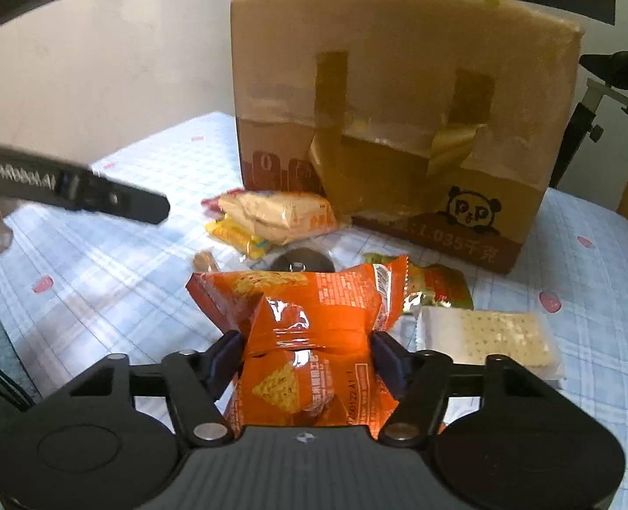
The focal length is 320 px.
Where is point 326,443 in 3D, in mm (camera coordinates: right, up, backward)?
(3, -35, -53)

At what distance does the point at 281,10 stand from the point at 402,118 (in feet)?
0.436

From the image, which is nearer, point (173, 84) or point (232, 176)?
point (232, 176)

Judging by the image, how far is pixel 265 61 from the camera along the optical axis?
0.802 feet

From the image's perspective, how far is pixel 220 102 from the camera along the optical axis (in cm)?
108.4

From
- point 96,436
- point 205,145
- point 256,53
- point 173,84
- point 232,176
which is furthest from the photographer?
point 173,84

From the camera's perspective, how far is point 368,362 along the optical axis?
0.365 ft

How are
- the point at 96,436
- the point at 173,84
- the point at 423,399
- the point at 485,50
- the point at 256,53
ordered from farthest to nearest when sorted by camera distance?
the point at 173,84, the point at 256,53, the point at 485,50, the point at 423,399, the point at 96,436

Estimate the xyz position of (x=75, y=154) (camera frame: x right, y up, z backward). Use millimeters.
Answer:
(-861, 370, -911)

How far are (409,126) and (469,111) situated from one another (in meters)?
0.047

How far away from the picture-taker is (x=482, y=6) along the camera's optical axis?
0.462 ft

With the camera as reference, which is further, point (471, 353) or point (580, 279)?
point (580, 279)

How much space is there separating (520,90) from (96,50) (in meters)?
1.201

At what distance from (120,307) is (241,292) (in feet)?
0.472

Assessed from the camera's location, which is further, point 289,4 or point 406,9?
point 289,4

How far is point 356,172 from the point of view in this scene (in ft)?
0.855

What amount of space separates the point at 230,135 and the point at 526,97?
0.479 meters

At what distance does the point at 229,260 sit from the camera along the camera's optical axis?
0.261 metres

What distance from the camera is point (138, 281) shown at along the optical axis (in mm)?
240

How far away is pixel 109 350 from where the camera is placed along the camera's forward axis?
7.27 inches

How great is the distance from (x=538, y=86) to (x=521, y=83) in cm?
1.2

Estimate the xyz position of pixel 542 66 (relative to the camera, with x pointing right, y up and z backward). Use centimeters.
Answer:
(14.7, 12.1, -14.5)

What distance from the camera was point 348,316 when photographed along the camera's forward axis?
0.124 meters
